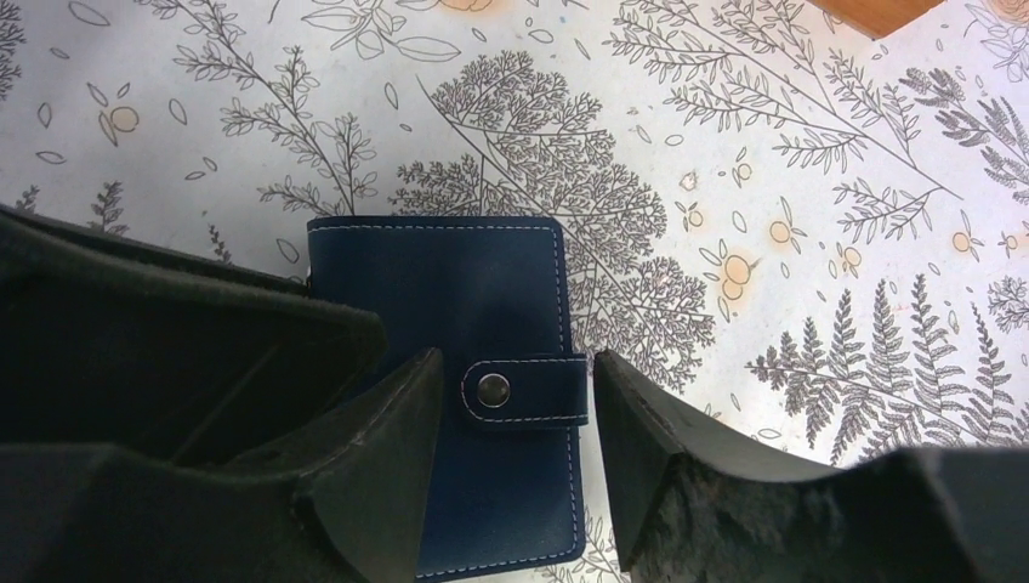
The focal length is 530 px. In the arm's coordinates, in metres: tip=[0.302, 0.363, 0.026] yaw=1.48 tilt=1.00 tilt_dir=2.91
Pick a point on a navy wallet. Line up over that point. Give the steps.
Navy wallet: at (459, 278)
Where the gripper would land: (516, 362)
Offset right in the picture ≈ -0.016 m
Offset up in the picture ≈ 0.024 m
Picture right, in the arm's axes = (cos(yaw), sin(yaw)) = (cos(1.48), sin(1.48)) = (0.091, 0.996)
Picture up, in the arm's axes = (-sin(yaw), cos(yaw)) = (-0.996, 0.091)
Move = offset right · picture right + offset up · picture up = -0.016 · (0.091, 0.996) + 0.024 · (-0.996, 0.091) = (-0.025, -0.014) m
New position = tip + move = (0.302, 0.363) + (-0.025, -0.014) = (0.277, 0.349) m
Distance to move = √((-0.025)² + (-0.014)²) = 0.029 m
Lined up already (within 0.02 m)? 0.029 ≥ 0.02, so no
